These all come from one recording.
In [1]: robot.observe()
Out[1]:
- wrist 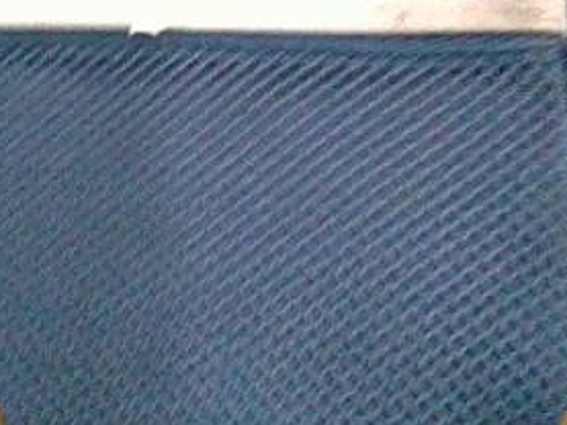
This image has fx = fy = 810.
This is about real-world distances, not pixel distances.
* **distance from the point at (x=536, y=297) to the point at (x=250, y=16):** 5.5 cm
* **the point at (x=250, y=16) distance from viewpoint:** 11.6 cm
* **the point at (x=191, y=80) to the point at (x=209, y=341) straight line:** 3.8 cm
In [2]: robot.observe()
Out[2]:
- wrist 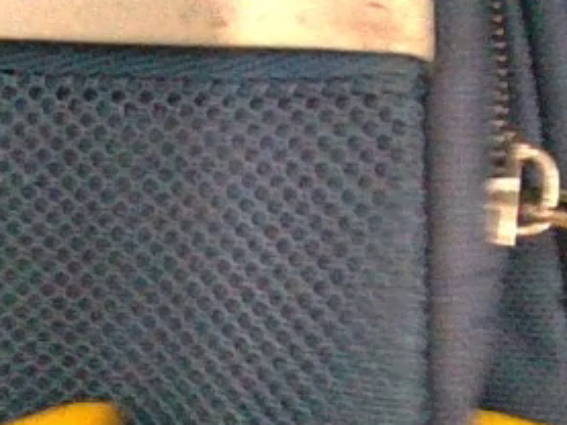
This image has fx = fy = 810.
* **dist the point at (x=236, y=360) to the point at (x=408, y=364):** 1.8 cm
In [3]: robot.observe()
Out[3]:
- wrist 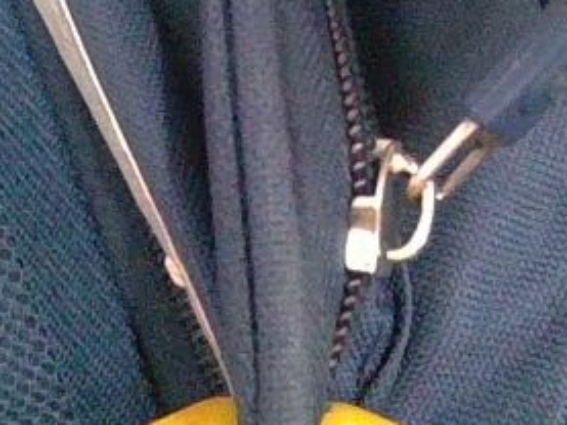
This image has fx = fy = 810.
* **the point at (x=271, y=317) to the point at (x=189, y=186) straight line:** 2.7 cm
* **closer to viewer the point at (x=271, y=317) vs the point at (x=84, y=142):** The point at (x=271, y=317)
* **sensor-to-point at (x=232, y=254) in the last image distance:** 7.9 cm
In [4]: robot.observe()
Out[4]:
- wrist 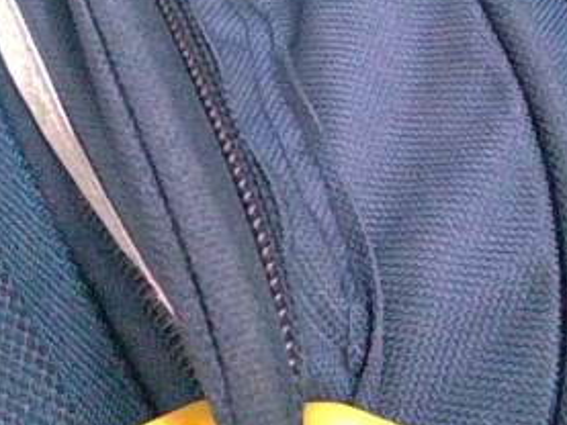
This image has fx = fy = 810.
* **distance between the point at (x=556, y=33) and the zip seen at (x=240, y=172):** 7.0 cm
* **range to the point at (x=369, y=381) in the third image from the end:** 8.5 cm
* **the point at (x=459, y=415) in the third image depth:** 10.9 cm
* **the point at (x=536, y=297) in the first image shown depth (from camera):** 10.3 cm
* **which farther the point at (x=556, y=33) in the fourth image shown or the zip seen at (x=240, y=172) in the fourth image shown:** The point at (x=556, y=33) in the fourth image shown
